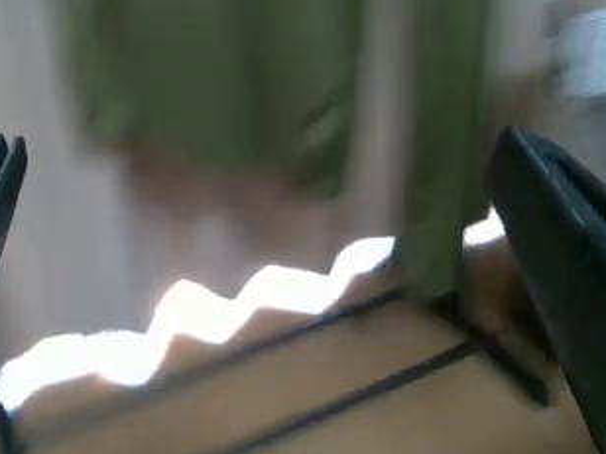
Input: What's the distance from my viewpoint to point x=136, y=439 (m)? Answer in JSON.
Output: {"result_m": 0.903}
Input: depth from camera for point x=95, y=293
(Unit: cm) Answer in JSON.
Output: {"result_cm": 91.6}
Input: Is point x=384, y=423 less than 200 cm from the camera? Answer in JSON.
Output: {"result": true}
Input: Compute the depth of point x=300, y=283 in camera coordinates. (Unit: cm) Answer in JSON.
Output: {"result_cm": 109.8}
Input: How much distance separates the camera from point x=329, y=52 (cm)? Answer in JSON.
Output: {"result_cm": 63.8}
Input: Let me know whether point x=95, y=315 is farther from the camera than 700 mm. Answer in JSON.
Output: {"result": true}
